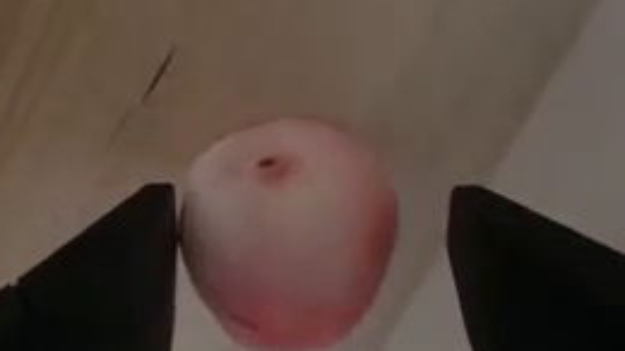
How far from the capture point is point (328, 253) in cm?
9.6

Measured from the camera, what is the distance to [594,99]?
0.124 metres

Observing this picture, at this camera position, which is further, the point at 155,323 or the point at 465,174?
the point at 465,174

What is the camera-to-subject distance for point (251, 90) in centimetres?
11.5

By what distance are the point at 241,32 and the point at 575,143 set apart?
0.183 feet

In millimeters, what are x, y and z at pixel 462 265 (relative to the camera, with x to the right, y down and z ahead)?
(19, 12, 106)

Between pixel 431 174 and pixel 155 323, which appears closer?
pixel 155 323

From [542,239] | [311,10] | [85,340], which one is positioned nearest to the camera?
[85,340]

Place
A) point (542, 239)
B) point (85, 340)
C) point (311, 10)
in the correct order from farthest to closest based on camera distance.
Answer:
point (311, 10) → point (542, 239) → point (85, 340)

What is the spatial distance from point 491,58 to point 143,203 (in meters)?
0.056

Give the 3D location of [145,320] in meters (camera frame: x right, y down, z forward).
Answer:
(-0.018, 0.016, 0.085)

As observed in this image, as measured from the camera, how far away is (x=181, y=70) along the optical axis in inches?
4.41

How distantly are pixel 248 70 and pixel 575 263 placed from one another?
0.053m

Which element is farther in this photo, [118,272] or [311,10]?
[311,10]

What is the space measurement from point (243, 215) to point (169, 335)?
19 millimetres

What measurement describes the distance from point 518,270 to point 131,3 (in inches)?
2.44

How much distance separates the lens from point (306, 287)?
0.316 feet

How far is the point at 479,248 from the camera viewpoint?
0.326 feet

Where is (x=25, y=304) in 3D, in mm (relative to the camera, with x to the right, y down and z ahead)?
(-26, 12, 70)

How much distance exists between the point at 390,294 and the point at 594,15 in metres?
0.054

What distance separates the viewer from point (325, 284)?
0.318 ft

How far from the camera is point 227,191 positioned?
0.316 ft

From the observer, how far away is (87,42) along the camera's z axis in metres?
0.108
